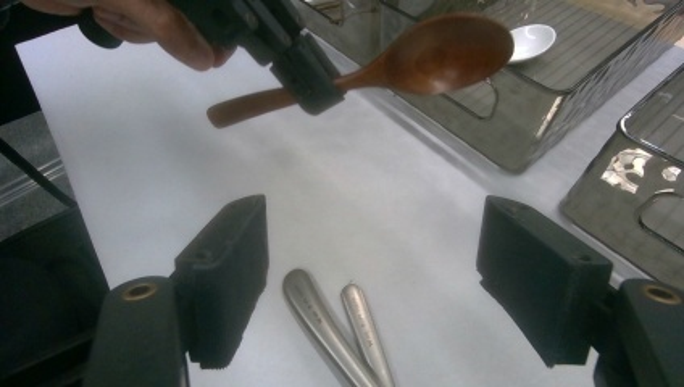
Prompt: Please verify whether the lens is less than 66 cm from the point at (639, 91). Reply YES or NO.
Response: YES

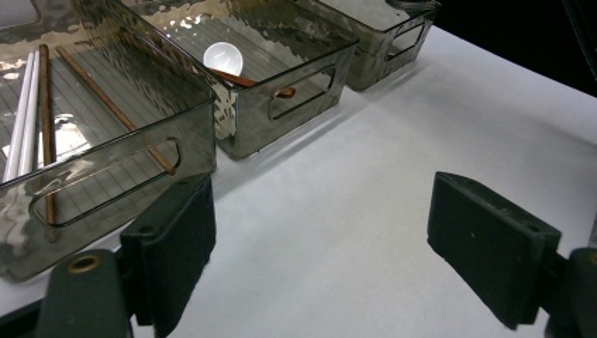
Prompt: Please verify whether the lens is less than 5.6 cm from the point at (478, 279). Reply YES or NO.
Response: NO

